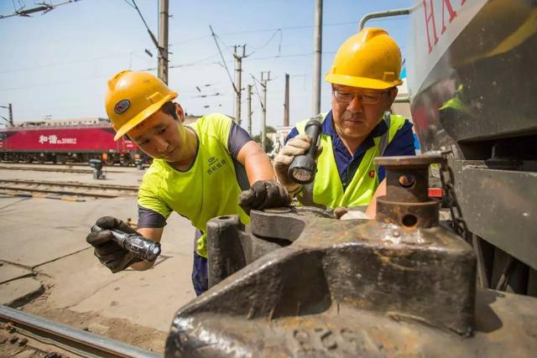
Q: how long the eyeglasses at (361, 95) is, in cm? A rough figure will do.
A: 14
Q: What's the yellow hard hat at (367, 61)'s width, in cm? A rough figure will do.
A: 20
Q: Estimate the actual length of the flashlight at (134, 244). (in cm) A rough figure will do.
A: 16
Q: Checking: how far is the dark blue work trousers at (199, 268) from my camera right now, in cm? A rough figure will do.
A: 154
Q: Please report the distance between the lens and the flashlight at (134, 244). (in cm) A rough figure will do.
A: 90
